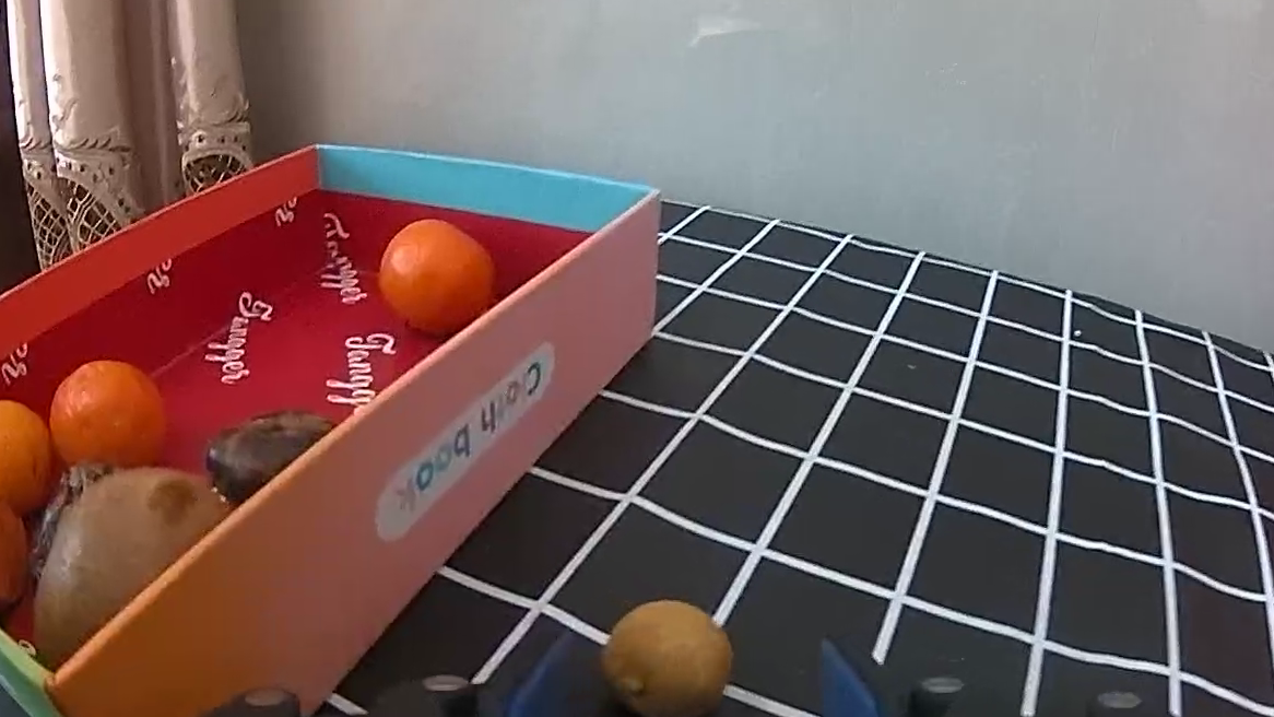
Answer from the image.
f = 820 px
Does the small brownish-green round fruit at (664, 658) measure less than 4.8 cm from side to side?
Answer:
yep
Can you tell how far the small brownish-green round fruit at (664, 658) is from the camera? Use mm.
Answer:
Roughly 157 mm from the viewpoint.
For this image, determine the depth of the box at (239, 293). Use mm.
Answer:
The depth is 294 mm.
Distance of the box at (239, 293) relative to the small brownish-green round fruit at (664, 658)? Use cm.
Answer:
They're about 25.3 cm apart.
